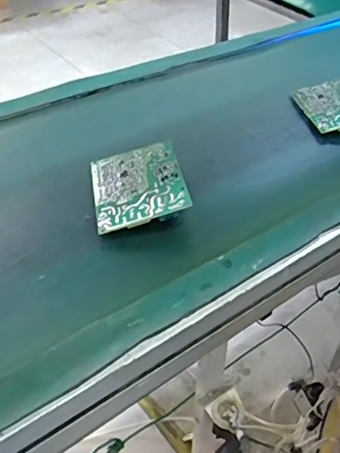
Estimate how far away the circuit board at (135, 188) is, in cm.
58.4
